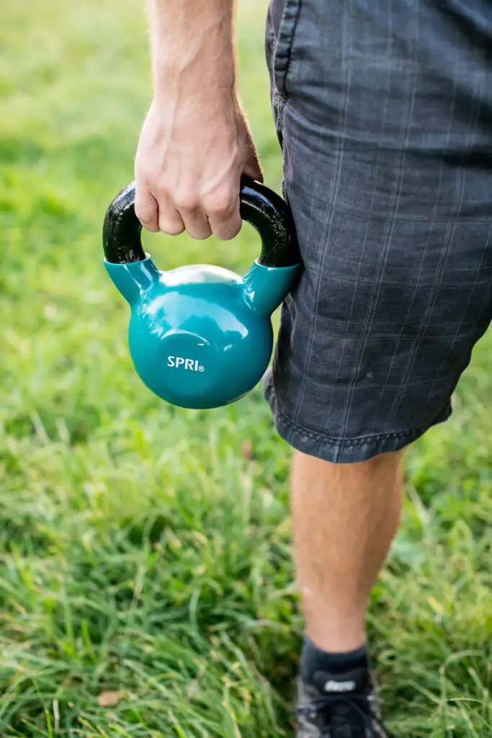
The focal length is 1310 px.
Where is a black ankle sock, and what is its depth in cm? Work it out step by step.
Position in the image: (330, 660)
Endpoints: (301, 660), (367, 659)
Size in pixels = sqrt((367 - 301)**2 + (660 - 659)**2) = 66 px
Physical size ~ 6.7 cm
Depth = focal length * physical size / size in pixels = 1310 * 6.7 / 66 = 133.0 cm
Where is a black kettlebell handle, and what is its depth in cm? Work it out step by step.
Position in the image: (250, 211)
Endpoints: (102, 228), (293, 224)
Size in pixels = sqrt((293 - 102)**2 + (228 - 224)**2) = 191 px
Physical size ~ 16.3 cm
Depth = focal length * physical size / size in pixels = 1310 * 16.3 / 191 = 111.8 cm
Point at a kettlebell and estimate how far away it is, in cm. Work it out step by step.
Position in the image: (202, 305)
Endpoints: (171, 403), (244, 179)
Size in pixels = sqrt((244 - 171)**2 + (403 - 179)**2) = 236 px
Physical size ~ 20.7 cm
Depth = focal length * physical size / size in pixels = 1310 * 20.7 / 236 = 114.9 cm
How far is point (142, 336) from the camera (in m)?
1.161
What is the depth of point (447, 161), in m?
1.018
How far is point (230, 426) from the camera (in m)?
1.731
